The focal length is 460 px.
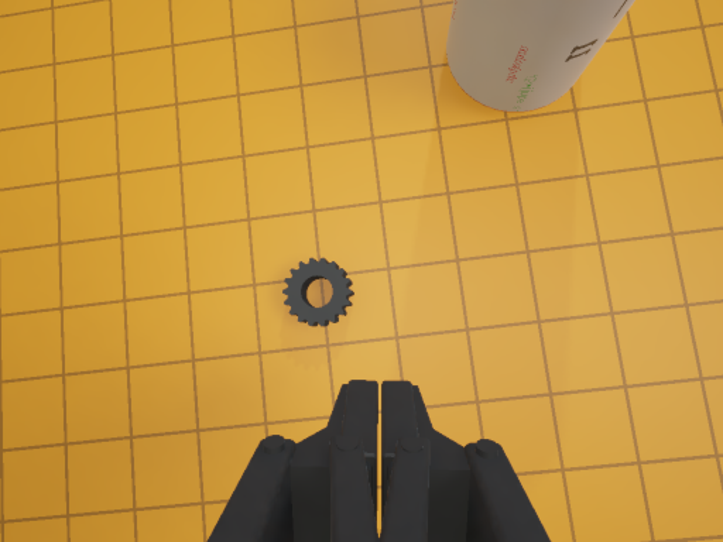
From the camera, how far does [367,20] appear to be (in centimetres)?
23.6

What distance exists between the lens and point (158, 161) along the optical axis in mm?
236

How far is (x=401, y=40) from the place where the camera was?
23.3cm

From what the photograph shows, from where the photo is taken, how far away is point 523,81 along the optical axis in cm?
19.3

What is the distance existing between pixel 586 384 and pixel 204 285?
7.22 inches

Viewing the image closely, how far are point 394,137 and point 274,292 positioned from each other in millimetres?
96

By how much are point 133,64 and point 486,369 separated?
236mm

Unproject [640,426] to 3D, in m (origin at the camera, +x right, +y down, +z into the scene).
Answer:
(0.122, 0.068, 0.203)

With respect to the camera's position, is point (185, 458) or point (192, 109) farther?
point (192, 109)

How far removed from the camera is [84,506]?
0.218m

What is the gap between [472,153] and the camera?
0.734ft

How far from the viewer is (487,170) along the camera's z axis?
0.222 m

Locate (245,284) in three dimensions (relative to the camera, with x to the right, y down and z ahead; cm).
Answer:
(-5.6, 0.6, 22.5)

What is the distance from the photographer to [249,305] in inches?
8.79

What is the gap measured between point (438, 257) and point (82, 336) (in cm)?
17.8

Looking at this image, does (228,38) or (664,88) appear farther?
(228,38)

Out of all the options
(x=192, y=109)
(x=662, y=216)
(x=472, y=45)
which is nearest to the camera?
(x=472, y=45)

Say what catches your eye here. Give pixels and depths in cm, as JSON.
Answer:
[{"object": "gear", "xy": [302, 285], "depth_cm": 21.0}]
